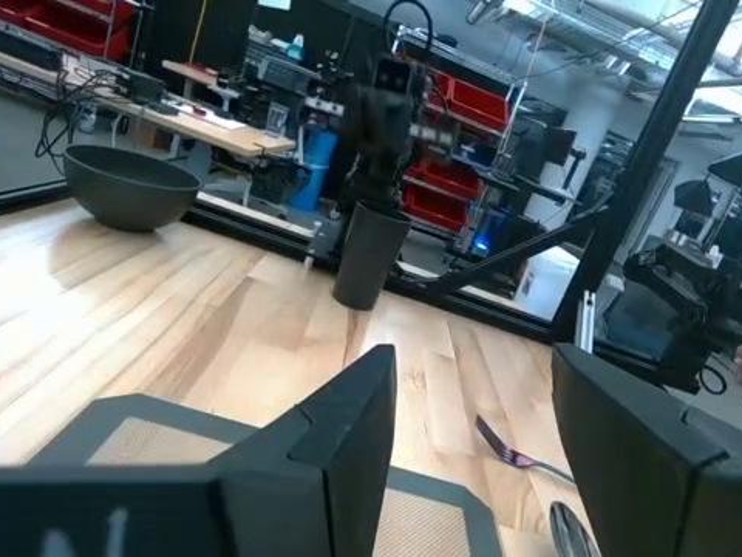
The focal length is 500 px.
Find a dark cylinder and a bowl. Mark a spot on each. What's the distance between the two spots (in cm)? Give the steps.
Dark cylinder: pixel (377, 226), depth ≈ 63.6 cm
Bowl: pixel (135, 191), depth ≈ 56.7 cm
Offset across the image ≈ 27.2 cm
Depth offset = 63.6 − 56.7 = 6.9 cm
Distance = √(offset across the image² + depth offset²) = √(27.2² + 6.9²) = 28.1 cm
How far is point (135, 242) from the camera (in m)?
0.593
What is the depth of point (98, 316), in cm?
42.8
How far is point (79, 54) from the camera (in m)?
1.959
